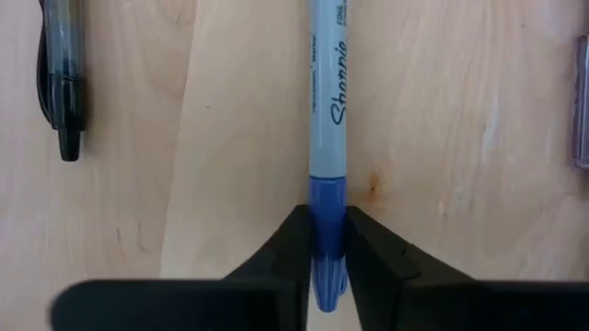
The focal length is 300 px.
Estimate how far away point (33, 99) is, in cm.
10.1
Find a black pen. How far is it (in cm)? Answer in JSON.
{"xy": [58, 83], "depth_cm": 9.7}
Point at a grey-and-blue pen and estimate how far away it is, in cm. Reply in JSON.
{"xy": [329, 83], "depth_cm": 8.6}
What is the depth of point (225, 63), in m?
0.096
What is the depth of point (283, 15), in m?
0.092
